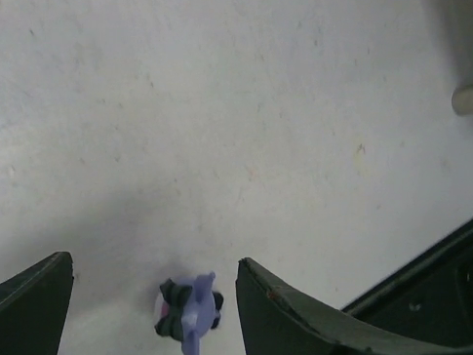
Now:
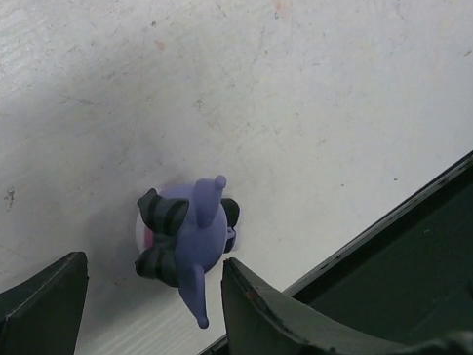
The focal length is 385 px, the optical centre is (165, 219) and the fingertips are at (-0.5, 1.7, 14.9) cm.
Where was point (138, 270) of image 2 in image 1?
[157, 331]
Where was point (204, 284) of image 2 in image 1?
[199, 344]
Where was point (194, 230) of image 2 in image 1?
[195, 305]
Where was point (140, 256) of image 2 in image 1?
[158, 322]
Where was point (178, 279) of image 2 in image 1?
[183, 337]
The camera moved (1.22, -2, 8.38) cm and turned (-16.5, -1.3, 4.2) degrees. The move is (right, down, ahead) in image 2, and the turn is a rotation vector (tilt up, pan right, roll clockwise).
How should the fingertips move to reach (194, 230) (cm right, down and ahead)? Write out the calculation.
Same point in image 1: (195, 305)
Lens distortion: small
Without the rotation = (195, 305) rotated by (16.5, 1.3, -4.2) degrees = (205, 190)
Shift in y = 190 - 230 = -40 px
Pixels from centre = 190 - 219 = -29 px
Depth = (focal length · move down - pixels from centre · move ahead) / shift = (385 · (-2) - (-29) · 8.38) / (-40) = (-770 - (-243.02)) / (-40) = -526.98 / (-40) = 13.2 cm
Right of the camera = (x - centre x) · depth / focal length = (194 - 165) · 13.2 / 385 = 1.0 cm
Down from the camera = (y - centre y) · depth / focal length = (230 - 219) · 13.2 / 385 = 0.4 cm
Offset = (right, down, depth) - fingertips = (1.0, 0.4, 13.2) - (-0.5, 1.7, 14.9) = (1.5, -1.3, -1.7) cm
Between the fingers? no
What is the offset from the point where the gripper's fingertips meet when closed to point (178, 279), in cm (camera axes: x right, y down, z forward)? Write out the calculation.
Same point in image 1: (183, 337)
Lens distortion: small
Without the rotation = (183, 337) rotated by (16.5, 1.3, -4.2) degrees = (195, 221)
Shift in y = 221 - 279 = -58 px
Pixels from centre = 221 - 219 = 2 px
Depth = (focal length · move down - pixels from centre · move ahead) / shift = (385 · (-2) - 2 · 8.38) / (-58) = (-770 - 16.76) / (-58) = -786.76 / (-58) = 13.6 cm
Right of the camera = (x - centre x) · depth / focal length = (178 - 165) · 13.6 / 385 = 0.5 cm
Down from the camera = (y - centre y) · depth / focal length = (279 - 219) · 13.6 / 385 = 2.1 cm
Offset = (right, down, depth) - fingertips = (0.5, 2.1, 13.6) - (-0.5, 1.7, 14.9) = (1.0, 0.4, -1.3) cm
Between the fingers? yes
